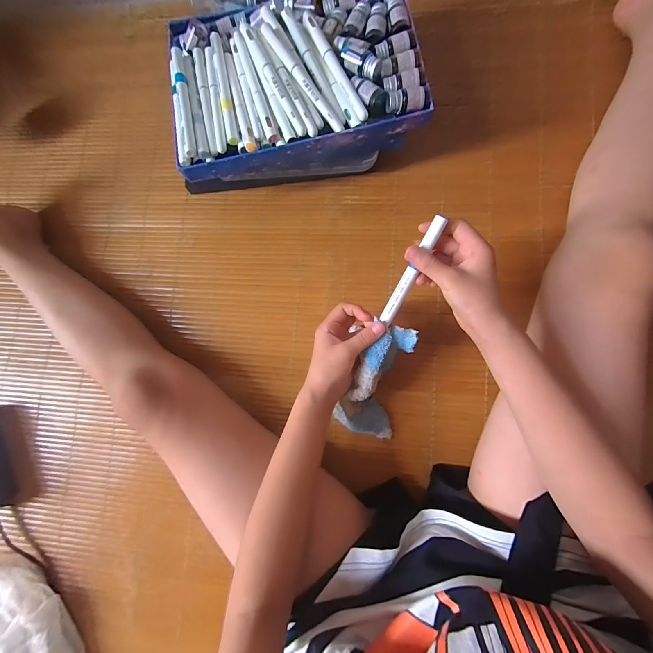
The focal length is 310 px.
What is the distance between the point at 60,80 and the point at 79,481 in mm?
607

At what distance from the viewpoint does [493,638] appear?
0.172 metres

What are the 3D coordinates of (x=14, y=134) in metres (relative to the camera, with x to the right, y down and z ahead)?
(-0.483, -0.297, 0.475)

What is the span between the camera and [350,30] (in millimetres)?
330

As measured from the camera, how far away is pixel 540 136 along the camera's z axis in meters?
0.398

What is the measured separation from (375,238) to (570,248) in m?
0.209

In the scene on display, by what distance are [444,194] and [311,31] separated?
0.757ft

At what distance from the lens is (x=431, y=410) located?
370 mm

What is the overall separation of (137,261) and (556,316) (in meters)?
0.521

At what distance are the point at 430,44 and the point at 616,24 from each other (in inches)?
8.87

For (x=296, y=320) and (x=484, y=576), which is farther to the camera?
(x=296, y=320)

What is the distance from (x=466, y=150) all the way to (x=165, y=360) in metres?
0.464

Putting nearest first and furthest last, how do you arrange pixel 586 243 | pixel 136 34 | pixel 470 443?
1. pixel 586 243
2. pixel 470 443
3. pixel 136 34

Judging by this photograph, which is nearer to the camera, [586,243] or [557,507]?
[557,507]

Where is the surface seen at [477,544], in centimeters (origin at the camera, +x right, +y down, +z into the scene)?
(13.1, 19.0, 26.8)

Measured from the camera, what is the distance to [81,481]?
42.5 cm

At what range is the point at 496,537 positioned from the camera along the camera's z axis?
260 mm

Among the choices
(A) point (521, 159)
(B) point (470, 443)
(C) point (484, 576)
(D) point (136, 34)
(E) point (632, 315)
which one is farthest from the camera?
(D) point (136, 34)

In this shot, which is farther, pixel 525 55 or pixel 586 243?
pixel 525 55

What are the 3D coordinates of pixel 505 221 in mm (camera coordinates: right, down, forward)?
(223, -132, 383)

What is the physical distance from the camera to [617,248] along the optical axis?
0.930ft

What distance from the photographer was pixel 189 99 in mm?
337

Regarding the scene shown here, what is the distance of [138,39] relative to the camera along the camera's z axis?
469 millimetres
